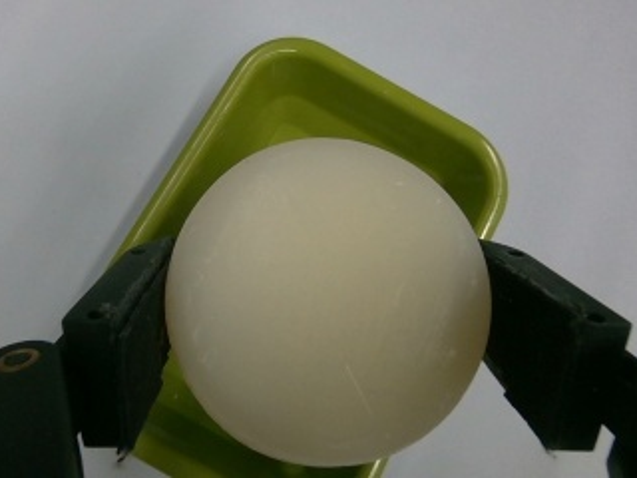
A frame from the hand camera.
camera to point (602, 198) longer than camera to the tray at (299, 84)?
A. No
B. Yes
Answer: B.
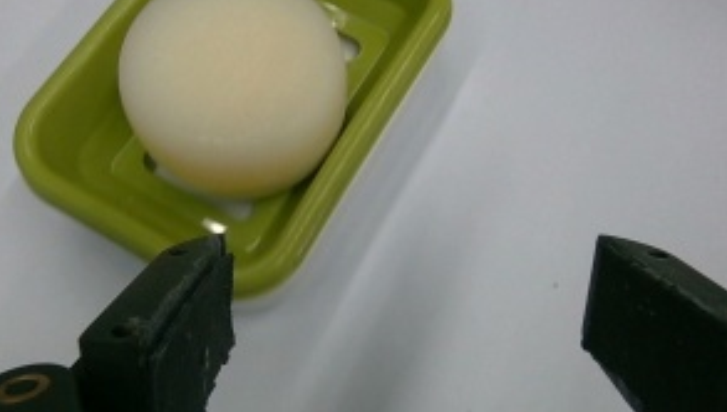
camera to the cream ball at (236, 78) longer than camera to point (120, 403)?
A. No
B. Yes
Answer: B.
